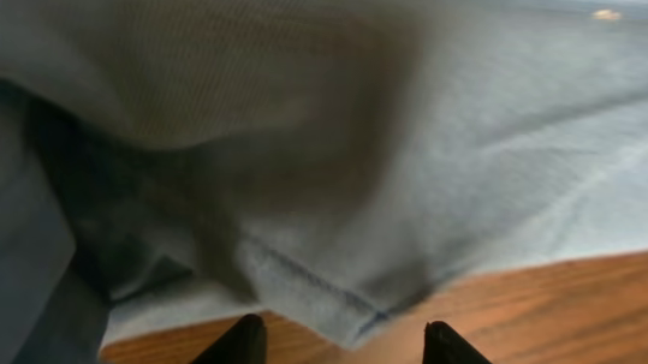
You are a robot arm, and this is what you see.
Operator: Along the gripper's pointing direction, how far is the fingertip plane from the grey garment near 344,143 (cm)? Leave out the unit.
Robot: 2.0
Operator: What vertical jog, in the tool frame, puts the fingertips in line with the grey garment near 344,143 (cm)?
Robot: 4.2 up
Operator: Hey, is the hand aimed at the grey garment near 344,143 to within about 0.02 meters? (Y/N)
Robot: N.
